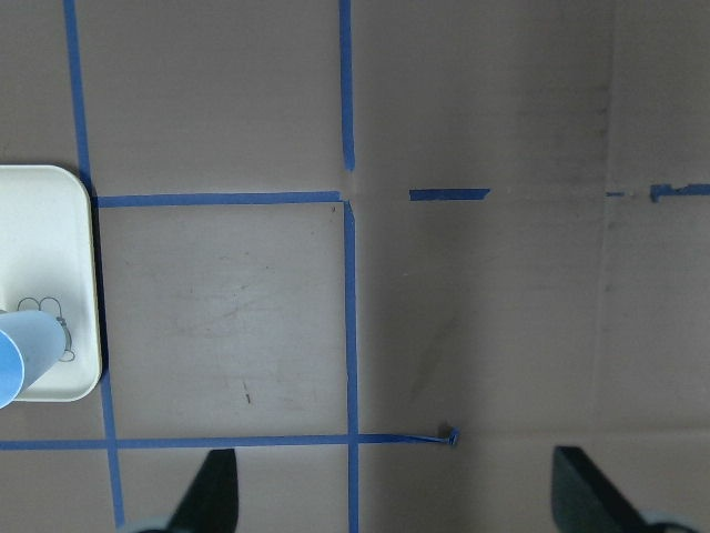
What's the approach distance from the fingertips to the pale blue IKEA cup at column 33, row 339? Tell me briefly.
Answer: Still 27.3 centimeters.
is the pale blue IKEA cup at column 33, row 339 left of the jaws
(yes/no)
Answer: Yes.
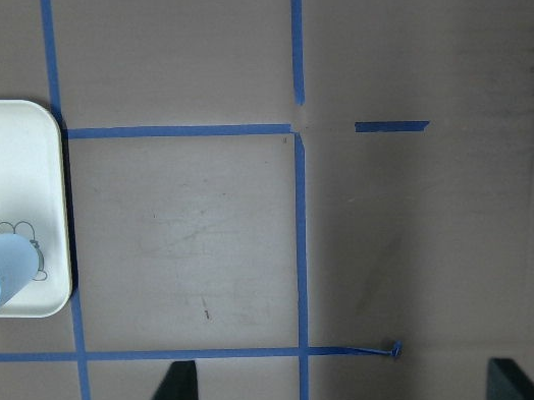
What's the approach distance from the fingertips to the pale blue IKEA cup at column 7, row 256? Tell me briefly.
Answer: Still 27.1 centimeters.
is the pale blue IKEA cup at column 7, row 256 left of the jaws
(yes/no)
Answer: Yes.
